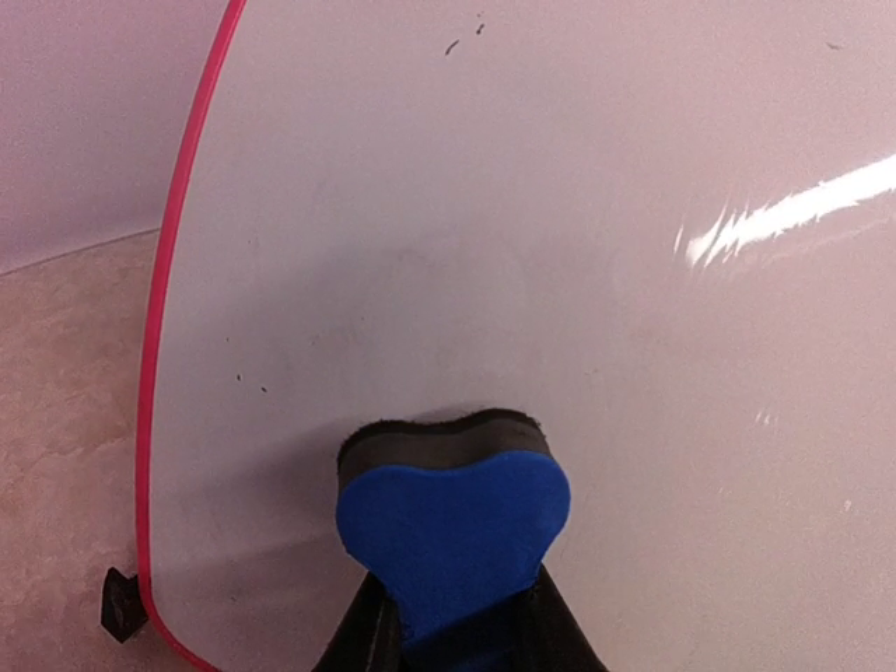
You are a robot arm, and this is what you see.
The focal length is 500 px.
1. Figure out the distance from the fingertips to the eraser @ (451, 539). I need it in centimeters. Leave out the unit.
1.5
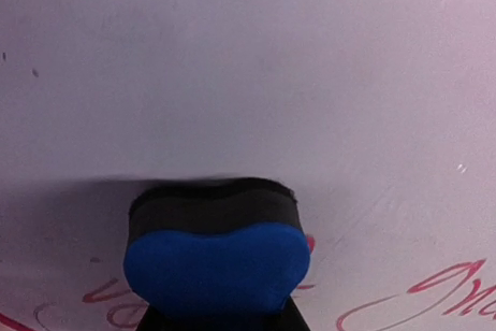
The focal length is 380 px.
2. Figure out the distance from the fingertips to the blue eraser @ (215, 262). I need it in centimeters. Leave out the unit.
3.2
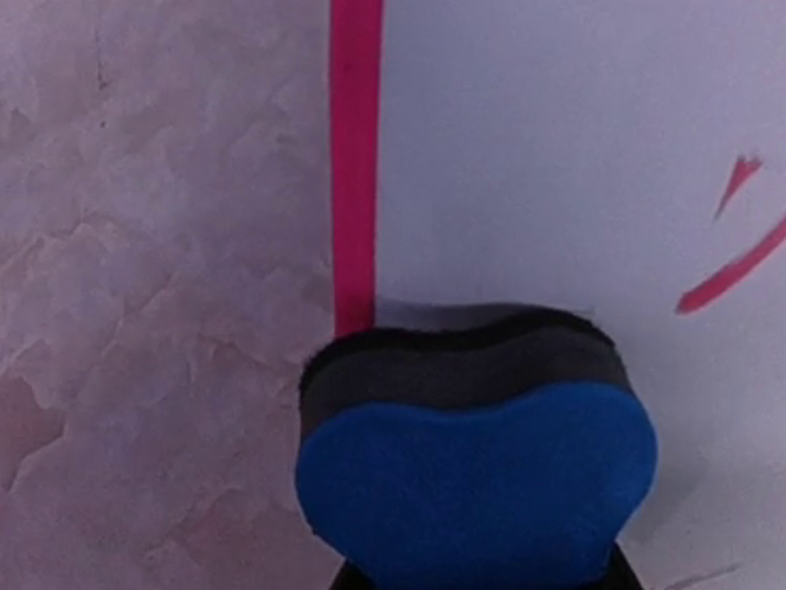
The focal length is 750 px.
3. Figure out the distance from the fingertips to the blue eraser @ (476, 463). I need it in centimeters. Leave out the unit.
3.3
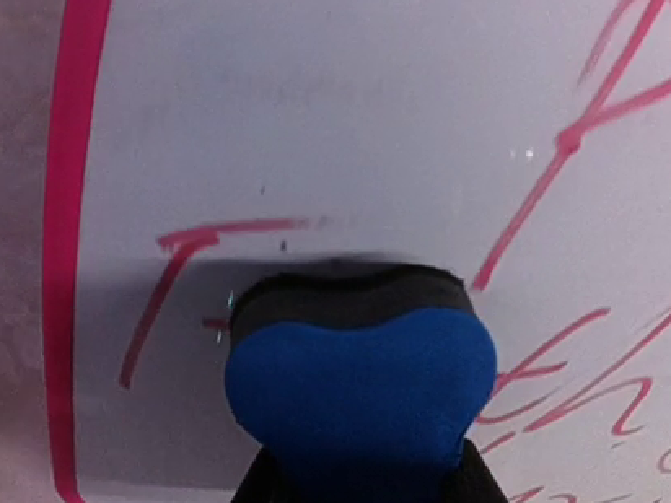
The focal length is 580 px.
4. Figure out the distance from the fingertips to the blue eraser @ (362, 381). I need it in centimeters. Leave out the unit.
3.0
